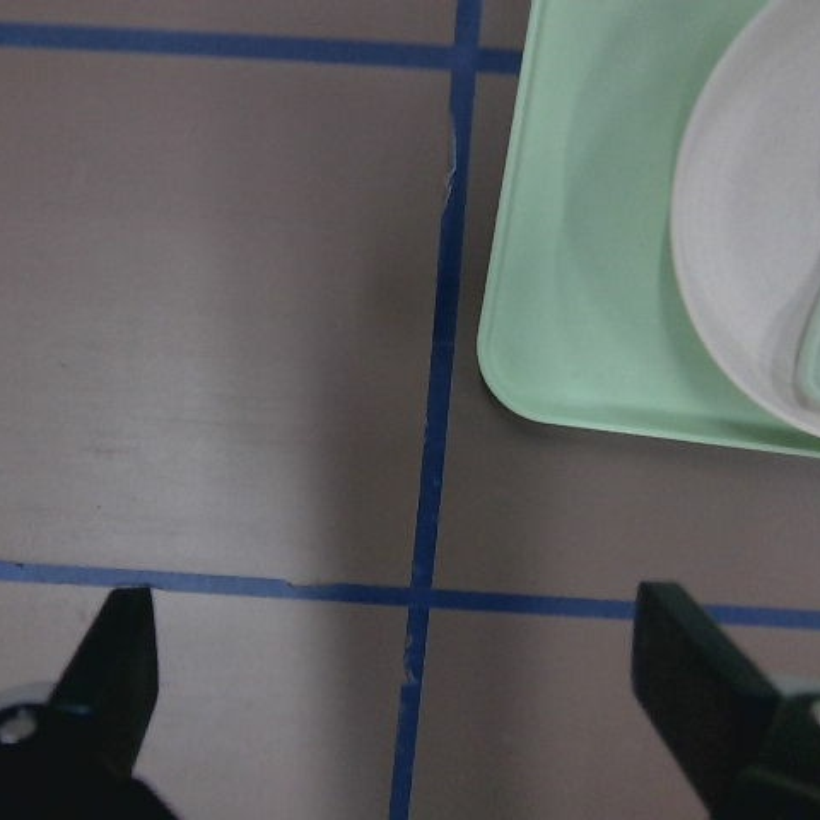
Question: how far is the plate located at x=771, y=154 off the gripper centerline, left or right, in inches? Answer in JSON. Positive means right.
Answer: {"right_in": 6.5}

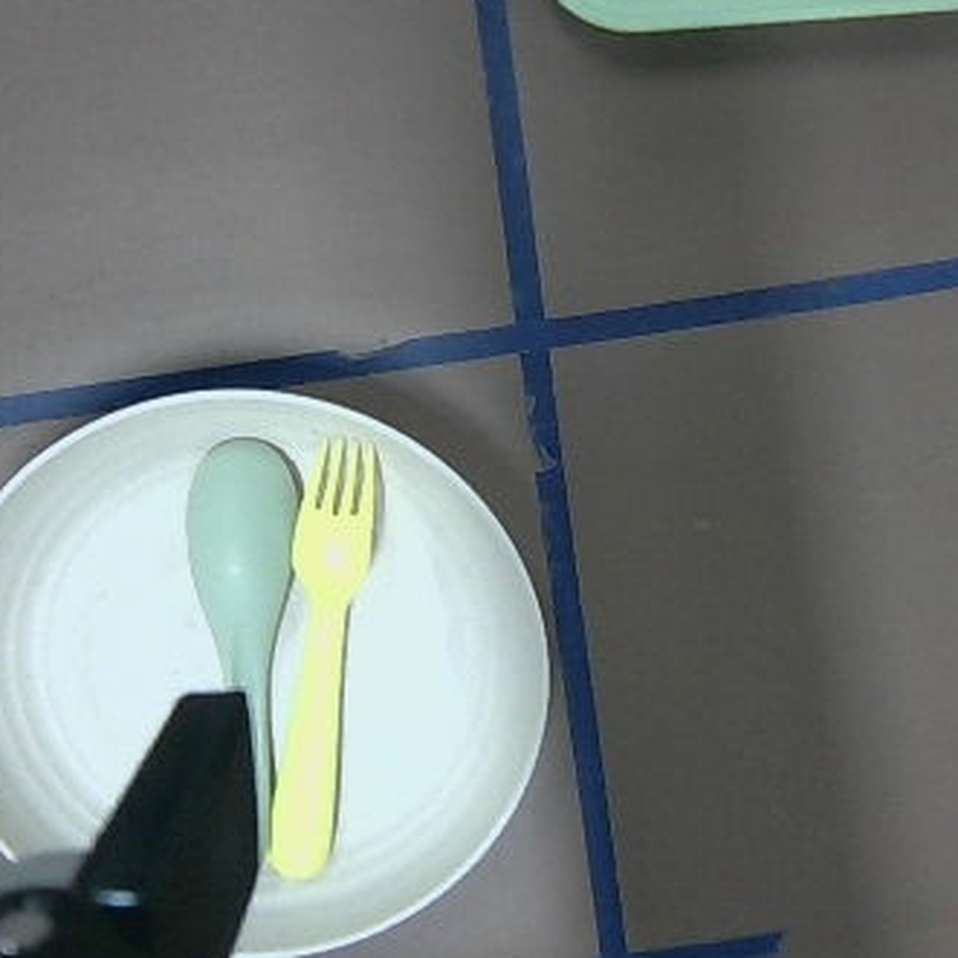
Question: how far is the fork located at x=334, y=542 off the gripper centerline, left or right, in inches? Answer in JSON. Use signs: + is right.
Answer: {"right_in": -3.8}

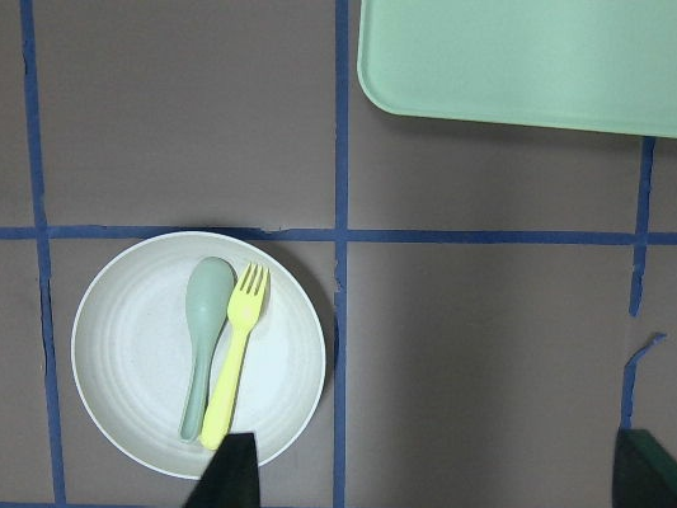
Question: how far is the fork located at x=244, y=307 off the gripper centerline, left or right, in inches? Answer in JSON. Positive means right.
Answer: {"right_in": -5.2}

